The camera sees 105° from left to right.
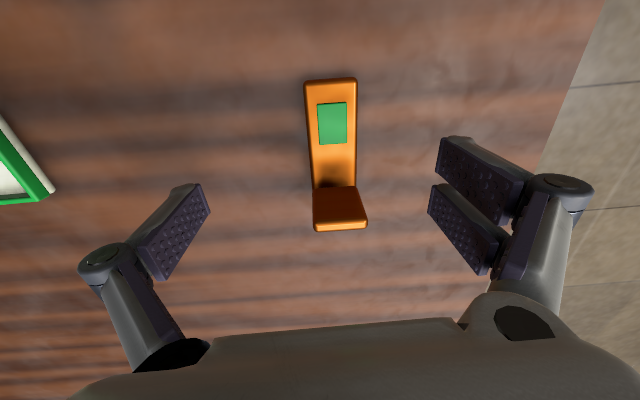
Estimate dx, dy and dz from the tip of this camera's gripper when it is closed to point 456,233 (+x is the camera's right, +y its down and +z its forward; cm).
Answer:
(6.3, 2.2, -1.7)

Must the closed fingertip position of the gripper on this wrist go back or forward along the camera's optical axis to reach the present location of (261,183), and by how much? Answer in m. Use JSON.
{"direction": "forward", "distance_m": 0.093}

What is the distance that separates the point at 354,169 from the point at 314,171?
34 mm

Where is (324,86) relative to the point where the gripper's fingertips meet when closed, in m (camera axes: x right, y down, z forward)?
(0.003, -0.074, 0.043)

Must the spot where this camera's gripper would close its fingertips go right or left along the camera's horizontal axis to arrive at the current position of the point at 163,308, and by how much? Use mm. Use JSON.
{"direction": "left", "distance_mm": 41}

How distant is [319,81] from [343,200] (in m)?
0.088

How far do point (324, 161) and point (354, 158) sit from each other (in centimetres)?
2.5

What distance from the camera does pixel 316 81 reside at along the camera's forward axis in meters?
0.173

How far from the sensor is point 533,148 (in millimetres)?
215

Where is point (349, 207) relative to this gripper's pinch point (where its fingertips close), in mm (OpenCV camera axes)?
(22, 12, 54)

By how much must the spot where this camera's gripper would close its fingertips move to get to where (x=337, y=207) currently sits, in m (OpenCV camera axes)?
(0.014, 0.012, 0.055)

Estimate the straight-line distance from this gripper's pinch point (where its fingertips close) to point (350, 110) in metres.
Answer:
0.083

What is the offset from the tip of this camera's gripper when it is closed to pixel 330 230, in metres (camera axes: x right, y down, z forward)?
(0.008, 0.028, 0.045)

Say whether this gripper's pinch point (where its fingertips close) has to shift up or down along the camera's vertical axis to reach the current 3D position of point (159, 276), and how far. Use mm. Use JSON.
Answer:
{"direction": "down", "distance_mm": 35}

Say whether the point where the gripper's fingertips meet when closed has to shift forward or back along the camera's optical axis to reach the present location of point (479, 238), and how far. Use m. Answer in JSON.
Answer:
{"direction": "back", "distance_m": 0.033}

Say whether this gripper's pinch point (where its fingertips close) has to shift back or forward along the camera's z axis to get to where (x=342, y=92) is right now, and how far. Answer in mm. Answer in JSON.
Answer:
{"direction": "forward", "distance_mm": 45}

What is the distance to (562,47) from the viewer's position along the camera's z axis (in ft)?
0.576

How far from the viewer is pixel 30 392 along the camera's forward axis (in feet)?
1.362

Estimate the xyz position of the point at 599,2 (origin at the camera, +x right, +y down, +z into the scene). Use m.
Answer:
(0.185, -0.131, 0.163)

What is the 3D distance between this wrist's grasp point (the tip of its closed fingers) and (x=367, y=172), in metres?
0.103
